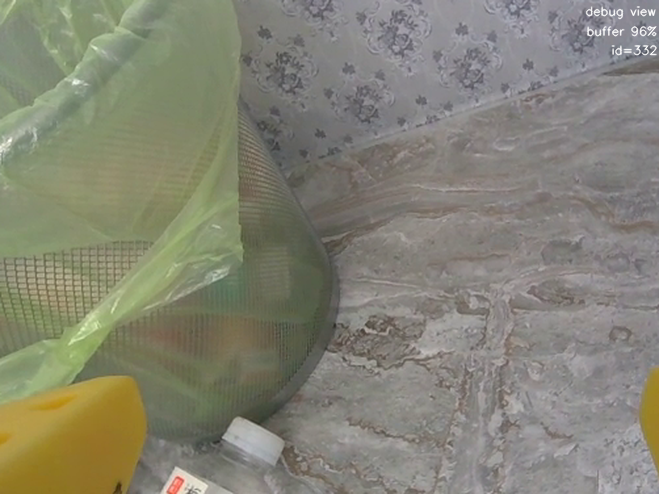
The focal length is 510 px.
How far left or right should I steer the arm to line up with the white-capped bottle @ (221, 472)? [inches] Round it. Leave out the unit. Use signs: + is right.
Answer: -5
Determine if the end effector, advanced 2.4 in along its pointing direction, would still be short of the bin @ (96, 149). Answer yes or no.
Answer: Yes
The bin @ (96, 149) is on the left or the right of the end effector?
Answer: left
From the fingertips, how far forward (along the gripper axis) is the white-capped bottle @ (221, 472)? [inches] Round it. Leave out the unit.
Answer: 7
